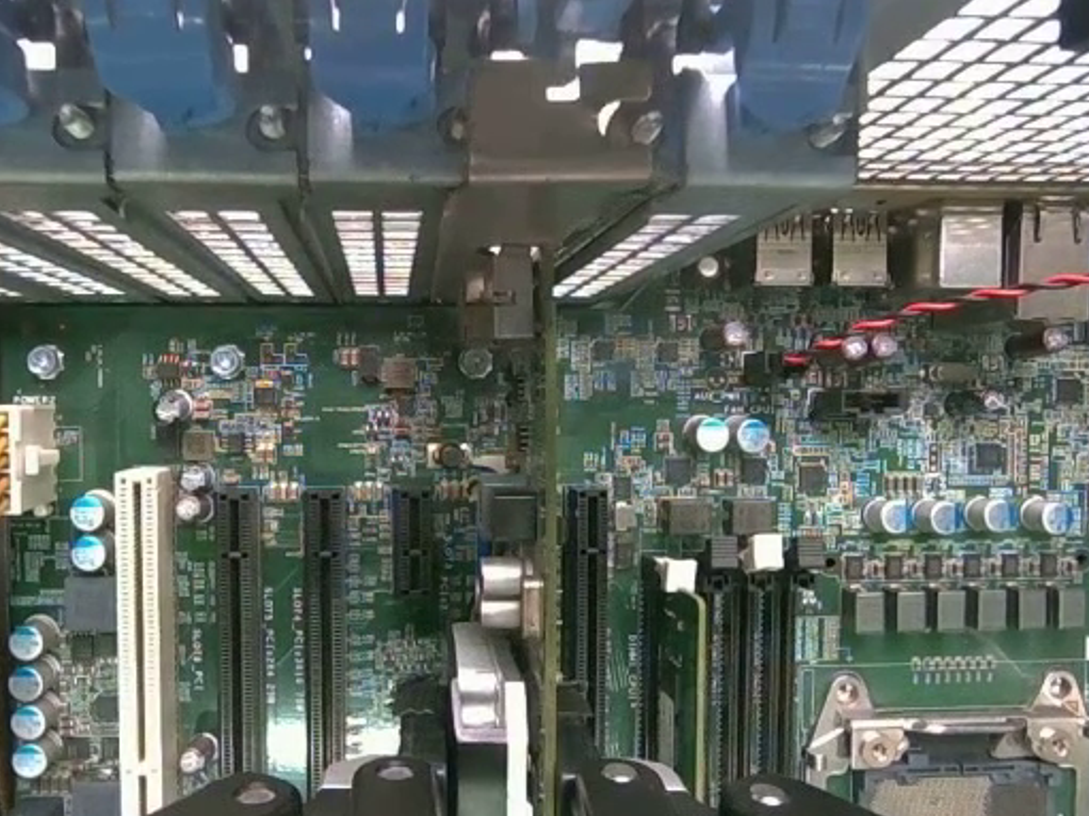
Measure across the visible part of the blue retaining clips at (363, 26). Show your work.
Actual size ≈ 1.1 cm
Edge pixels: (310, 26), (429, 26)
Apparent size = 429 − 310 = 119 px
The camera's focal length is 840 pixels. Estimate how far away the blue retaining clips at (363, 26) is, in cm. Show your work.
Distance from the camera = focal length × actual size / apparent size = 840 × 1.1 / 119 = 7.8 cm
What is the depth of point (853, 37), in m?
0.079
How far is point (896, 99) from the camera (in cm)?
12.4
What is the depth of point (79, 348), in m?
0.195
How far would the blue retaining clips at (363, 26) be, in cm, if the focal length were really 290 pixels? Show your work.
Distance from the camera = focal length × actual size / apparent size = 290 × 1.1 / 119 = 2.7 cm
